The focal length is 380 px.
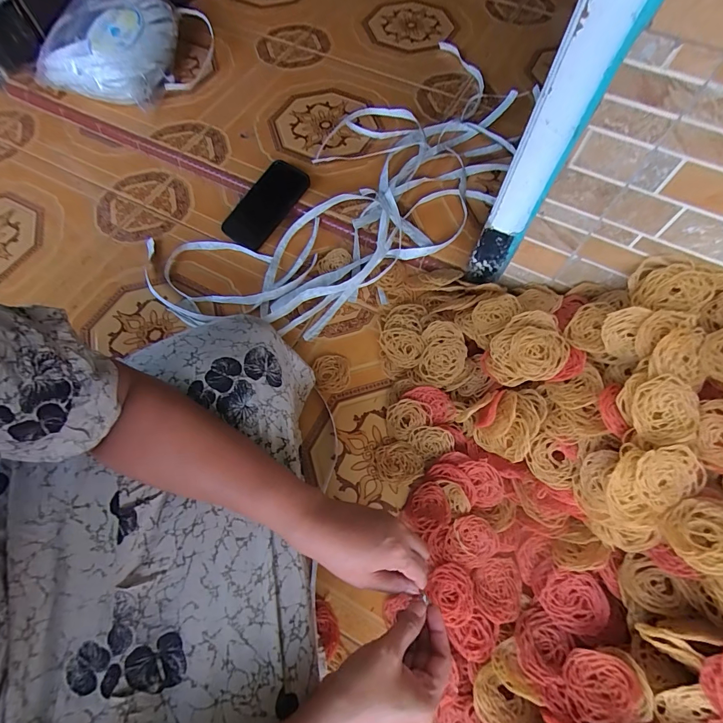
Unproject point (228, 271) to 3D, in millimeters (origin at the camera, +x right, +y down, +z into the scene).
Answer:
(-221, -150, 632)

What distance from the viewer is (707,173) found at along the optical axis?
0.334 meters

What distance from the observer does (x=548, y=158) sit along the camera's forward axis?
412 millimetres

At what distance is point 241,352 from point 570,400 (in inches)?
14.33

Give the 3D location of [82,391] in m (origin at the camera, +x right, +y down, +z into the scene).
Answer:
(-0.212, 0.023, 0.289)

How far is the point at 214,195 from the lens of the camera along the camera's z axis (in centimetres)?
70.6

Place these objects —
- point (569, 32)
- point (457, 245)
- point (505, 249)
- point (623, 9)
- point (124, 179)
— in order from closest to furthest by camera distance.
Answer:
point (623, 9), point (569, 32), point (505, 249), point (457, 245), point (124, 179)

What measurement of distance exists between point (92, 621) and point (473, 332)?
0.497 m

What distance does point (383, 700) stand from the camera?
294mm

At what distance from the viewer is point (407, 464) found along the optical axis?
0.498m

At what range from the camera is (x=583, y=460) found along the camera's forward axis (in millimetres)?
405

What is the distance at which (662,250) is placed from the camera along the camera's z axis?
1.340 ft

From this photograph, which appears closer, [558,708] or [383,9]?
[558,708]

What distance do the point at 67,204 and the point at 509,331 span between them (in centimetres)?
79.2

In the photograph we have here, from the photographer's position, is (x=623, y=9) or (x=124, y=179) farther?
(x=124, y=179)

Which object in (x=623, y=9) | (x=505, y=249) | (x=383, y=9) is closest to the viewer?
(x=623, y=9)

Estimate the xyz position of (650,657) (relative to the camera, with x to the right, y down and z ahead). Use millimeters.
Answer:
(279, 285, 366)

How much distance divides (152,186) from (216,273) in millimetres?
244

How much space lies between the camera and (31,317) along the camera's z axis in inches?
11.03

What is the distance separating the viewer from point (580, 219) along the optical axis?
42.5cm

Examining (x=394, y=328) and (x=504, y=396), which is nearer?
(x=504, y=396)

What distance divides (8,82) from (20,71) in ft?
0.138

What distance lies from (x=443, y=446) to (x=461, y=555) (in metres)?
0.127
